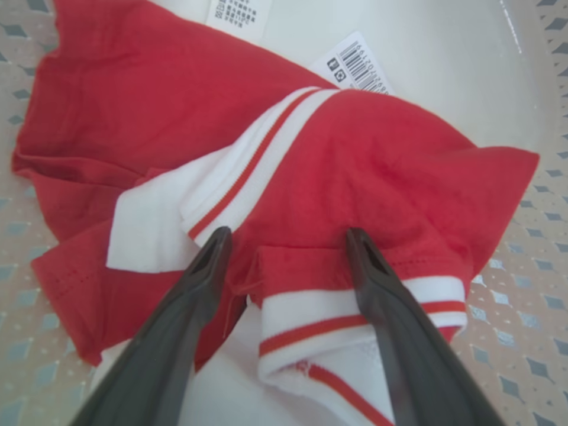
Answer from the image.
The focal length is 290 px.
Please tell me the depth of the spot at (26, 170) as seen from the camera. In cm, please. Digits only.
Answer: 13.3
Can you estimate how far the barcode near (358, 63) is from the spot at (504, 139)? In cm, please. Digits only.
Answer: 9.6
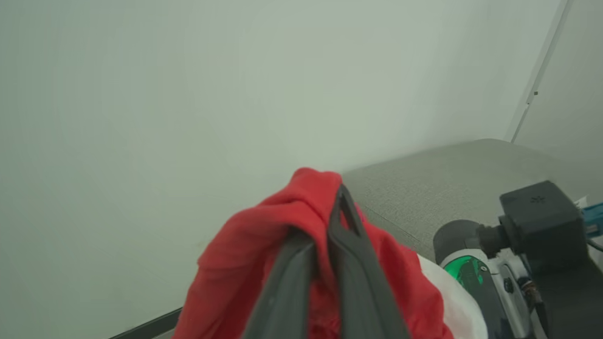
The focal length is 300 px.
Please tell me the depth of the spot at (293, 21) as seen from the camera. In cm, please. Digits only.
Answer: 55.3
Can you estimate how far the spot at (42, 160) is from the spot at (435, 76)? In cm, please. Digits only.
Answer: 96.7
